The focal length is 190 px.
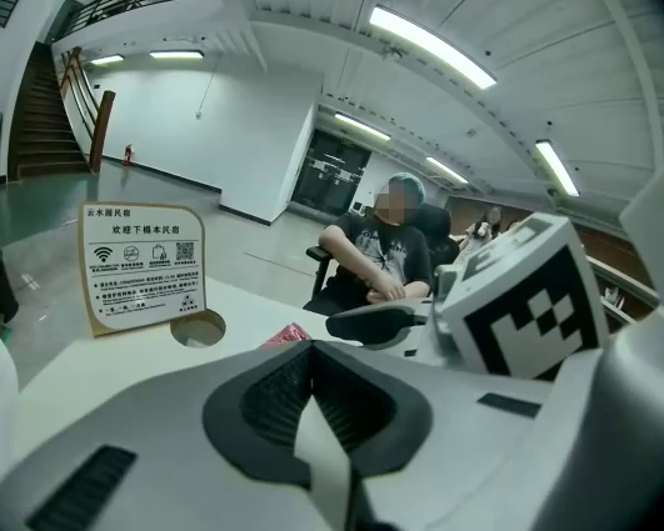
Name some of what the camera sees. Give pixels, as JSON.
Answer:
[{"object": "tea bag", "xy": [286, 335]}]

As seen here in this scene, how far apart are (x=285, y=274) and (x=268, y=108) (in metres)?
2.840

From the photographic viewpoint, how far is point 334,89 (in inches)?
106.48

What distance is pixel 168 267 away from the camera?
0.147 meters

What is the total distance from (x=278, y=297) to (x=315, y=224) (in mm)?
3210

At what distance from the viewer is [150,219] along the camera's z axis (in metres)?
0.124

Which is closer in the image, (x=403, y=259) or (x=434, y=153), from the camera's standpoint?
(x=403, y=259)

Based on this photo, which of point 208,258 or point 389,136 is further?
point 389,136

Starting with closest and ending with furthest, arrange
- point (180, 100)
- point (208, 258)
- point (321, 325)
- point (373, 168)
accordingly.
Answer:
point (321, 325) → point (208, 258) → point (180, 100) → point (373, 168)

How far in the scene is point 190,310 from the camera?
6.80 inches

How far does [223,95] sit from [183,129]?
38.47 inches

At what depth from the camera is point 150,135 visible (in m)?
2.178

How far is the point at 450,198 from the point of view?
5112 mm

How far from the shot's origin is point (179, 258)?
0.155 m

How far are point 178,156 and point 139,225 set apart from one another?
4.089m

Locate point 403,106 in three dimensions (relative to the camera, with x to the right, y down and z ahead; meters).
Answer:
(1.325, -2.735, 2.604)

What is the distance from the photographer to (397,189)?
803 millimetres

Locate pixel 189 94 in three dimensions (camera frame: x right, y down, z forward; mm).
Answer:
(-2519, -3108, 2050)
